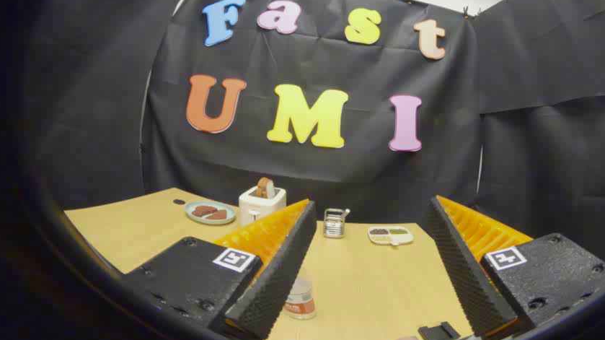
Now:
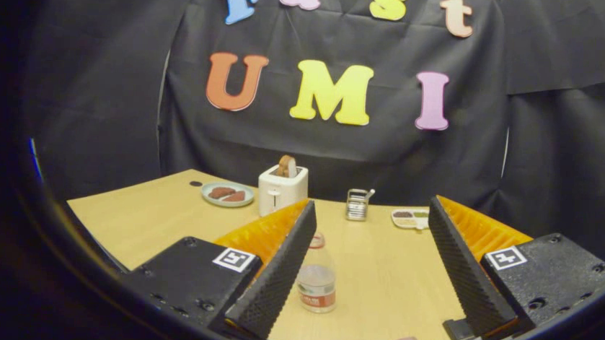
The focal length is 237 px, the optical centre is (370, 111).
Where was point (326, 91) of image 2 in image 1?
[302, 115]
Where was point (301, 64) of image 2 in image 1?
[277, 88]
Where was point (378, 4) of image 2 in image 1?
[353, 28]
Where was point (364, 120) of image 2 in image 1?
[339, 143]
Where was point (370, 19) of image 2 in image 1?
[345, 43]
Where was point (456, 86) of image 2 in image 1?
[429, 108]
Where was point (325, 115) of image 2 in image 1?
[301, 138]
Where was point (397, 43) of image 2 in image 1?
[371, 67]
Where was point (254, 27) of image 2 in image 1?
[233, 50]
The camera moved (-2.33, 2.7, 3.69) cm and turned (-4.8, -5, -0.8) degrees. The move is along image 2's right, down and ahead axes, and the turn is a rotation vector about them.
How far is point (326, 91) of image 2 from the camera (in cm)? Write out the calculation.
In image 1: (302, 115)
Lens distortion: small
Corrected for the turn = (302, 115) rotated by (4.8, 5, 0.8) degrees = (324, 94)
Disparity in y = 94 − 91 = 3 px, too small to triangulate
Estimated depth ≈ 104.0 cm
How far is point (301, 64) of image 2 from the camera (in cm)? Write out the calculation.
In image 1: (277, 88)
Lens distortion: too large to triangulate
Estimated depth ≈ 105.5 cm
